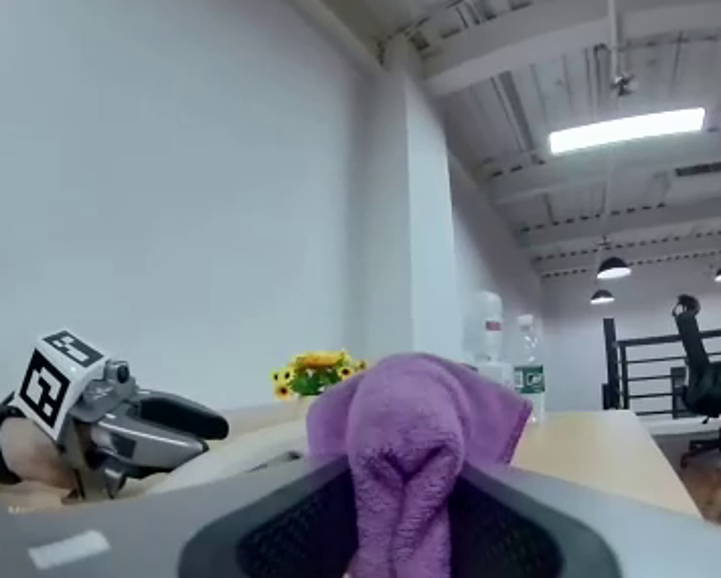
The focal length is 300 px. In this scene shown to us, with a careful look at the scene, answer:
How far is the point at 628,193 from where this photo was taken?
309.1 cm

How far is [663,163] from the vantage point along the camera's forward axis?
83.43 inches

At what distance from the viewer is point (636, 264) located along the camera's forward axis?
3.955m

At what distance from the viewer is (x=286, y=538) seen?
6.1 cm

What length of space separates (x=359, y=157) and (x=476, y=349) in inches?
52.80

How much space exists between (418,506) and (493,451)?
0.037m

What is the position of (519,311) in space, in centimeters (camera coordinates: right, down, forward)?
(222.0, 29.6, 389.2)

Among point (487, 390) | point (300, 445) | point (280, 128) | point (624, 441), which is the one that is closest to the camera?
point (487, 390)

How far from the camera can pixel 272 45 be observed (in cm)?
121.4

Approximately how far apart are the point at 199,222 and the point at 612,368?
4.235 metres

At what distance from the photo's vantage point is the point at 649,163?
2.218m

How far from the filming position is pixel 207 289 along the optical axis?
2.975ft

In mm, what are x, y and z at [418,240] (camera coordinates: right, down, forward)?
(271, -235, 1428)

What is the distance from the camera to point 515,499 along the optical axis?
0.061m

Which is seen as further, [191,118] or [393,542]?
[191,118]

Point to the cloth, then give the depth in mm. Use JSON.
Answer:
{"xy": [412, 467], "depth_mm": 84}

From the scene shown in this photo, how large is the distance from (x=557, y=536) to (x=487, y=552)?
32 millimetres

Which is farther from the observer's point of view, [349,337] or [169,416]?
[349,337]
